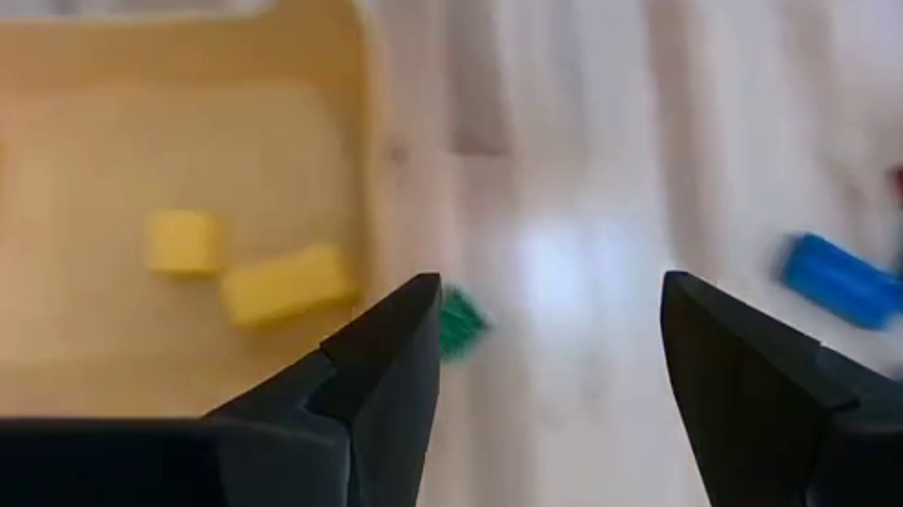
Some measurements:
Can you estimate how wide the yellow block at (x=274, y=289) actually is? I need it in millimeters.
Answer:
29 millimeters
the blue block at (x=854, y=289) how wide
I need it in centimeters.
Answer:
3.5 centimeters
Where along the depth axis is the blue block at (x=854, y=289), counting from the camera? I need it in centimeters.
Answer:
34.3 centimeters
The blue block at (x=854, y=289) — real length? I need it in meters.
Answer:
0.066 meters
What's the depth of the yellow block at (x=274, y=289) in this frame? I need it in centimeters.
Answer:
30.6 centimeters
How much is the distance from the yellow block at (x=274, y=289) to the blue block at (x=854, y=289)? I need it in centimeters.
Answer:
32.8 centimeters
